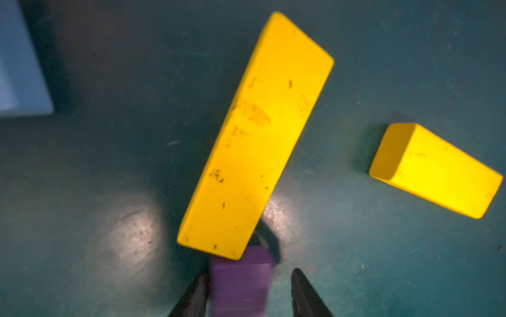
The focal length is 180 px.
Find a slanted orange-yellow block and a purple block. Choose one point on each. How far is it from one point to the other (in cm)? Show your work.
Slanted orange-yellow block: pixel (417, 162), depth ≈ 9.3 cm
Purple block: pixel (239, 279), depth ≈ 8.2 cm
Offset across the image ≈ 10.6 cm
Depth offset = 9.3 - 8.2 = 1.1 cm
Straight-line distance = √(offset across the image² + depth offset²) = √(10.6² + 1.1²) = 10.7 cm
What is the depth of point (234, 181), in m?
0.07
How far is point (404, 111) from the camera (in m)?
0.10
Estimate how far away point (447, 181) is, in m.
0.10
